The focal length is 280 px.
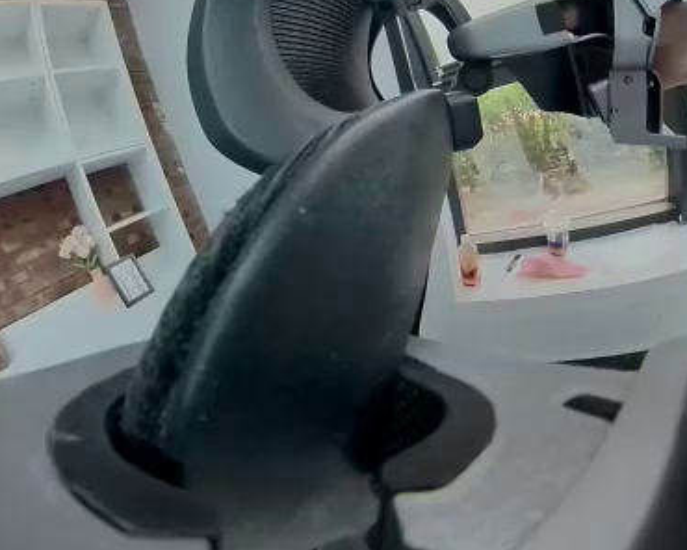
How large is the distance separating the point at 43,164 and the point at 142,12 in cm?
106.1

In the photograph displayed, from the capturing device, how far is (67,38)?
1.626ft

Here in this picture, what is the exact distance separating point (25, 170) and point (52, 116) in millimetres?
207

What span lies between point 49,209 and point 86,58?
684mm

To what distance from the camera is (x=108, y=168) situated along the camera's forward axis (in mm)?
858

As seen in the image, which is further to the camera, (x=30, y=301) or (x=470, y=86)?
(x=30, y=301)

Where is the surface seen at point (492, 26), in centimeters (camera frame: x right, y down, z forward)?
(11.2, -15.0, 13.7)

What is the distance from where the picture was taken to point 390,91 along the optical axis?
71.0 centimetres

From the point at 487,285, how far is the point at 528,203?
1.342ft

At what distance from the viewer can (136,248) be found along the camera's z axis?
1022mm

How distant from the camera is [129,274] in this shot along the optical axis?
2.475 ft

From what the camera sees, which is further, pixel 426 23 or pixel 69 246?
pixel 426 23

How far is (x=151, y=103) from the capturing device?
1.00 meters

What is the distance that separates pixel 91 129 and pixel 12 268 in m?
0.64

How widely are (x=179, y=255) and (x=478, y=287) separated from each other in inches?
45.59

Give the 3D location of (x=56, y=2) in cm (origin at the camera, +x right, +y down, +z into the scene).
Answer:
(-96.2, -89.3, 32.6)

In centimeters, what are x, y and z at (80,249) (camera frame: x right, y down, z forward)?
(-86.8, -2.5, 69.6)

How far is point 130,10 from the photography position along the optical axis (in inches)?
30.01

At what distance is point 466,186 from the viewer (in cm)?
117.1

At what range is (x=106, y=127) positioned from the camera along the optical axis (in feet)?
2.48

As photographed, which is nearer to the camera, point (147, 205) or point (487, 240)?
point (147, 205)
